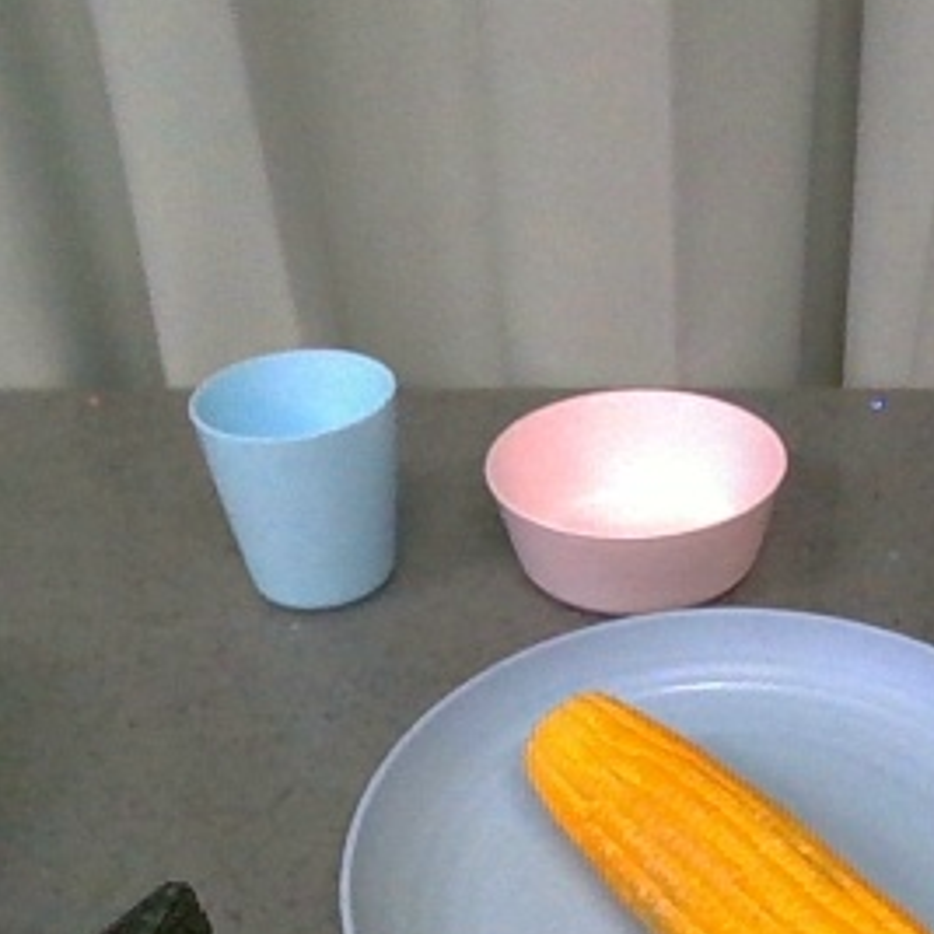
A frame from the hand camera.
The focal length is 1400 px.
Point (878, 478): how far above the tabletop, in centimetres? ~0.0 cm
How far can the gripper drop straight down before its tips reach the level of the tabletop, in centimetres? ~23.0 cm
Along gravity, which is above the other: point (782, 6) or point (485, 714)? Point (782, 6)
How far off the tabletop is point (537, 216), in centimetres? ~9.1 cm
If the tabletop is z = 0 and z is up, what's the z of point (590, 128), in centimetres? ~13.4 cm
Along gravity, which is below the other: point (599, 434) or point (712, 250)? Point (599, 434)
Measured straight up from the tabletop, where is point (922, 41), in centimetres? ~17.3 cm
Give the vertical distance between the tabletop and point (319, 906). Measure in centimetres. ~0.0 cm
